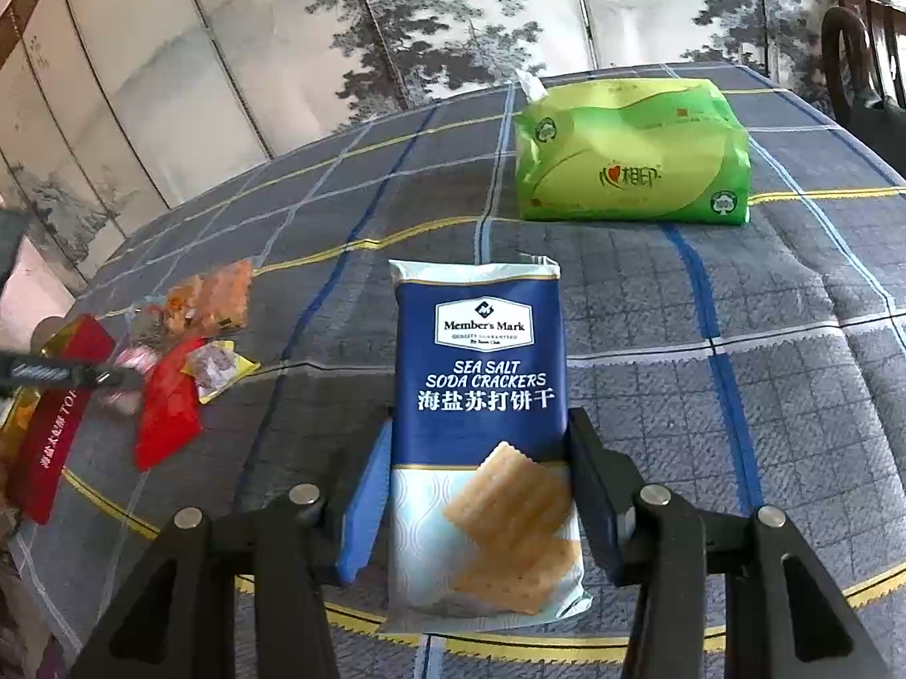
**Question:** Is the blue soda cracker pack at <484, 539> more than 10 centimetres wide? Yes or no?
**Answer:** no

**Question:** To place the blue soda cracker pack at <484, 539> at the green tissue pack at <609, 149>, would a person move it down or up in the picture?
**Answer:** up

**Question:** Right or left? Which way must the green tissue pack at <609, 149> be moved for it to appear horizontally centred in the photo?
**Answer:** left

